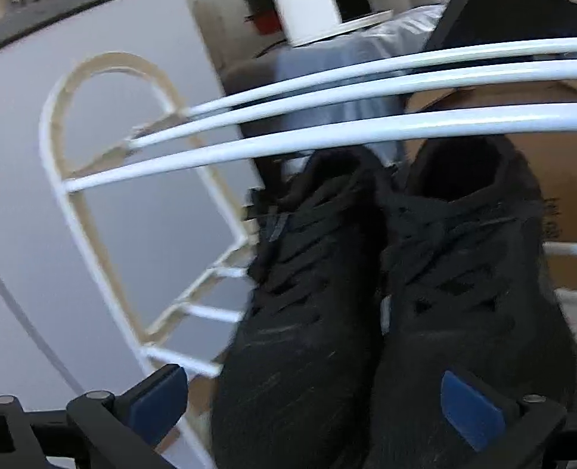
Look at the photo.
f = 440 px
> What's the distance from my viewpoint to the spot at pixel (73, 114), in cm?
57.2 cm.
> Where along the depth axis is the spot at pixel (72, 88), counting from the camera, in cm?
32.9 cm.
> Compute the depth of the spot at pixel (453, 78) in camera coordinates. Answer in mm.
199 mm.
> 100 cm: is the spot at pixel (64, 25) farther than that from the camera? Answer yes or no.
No.
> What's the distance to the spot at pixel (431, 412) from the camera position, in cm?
16.7 cm.
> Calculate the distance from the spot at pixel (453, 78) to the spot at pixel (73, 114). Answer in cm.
54.9 cm.
